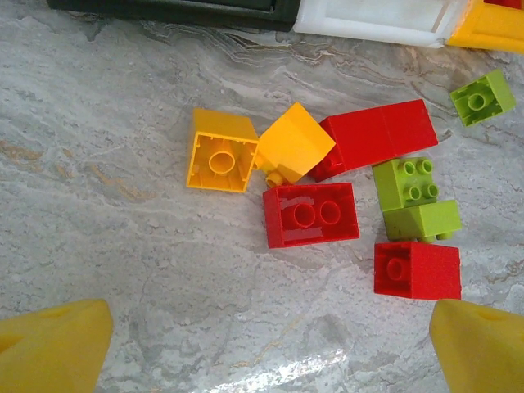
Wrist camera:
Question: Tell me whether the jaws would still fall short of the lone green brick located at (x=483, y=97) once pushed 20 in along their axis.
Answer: no

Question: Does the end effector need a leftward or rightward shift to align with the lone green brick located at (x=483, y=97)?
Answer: right

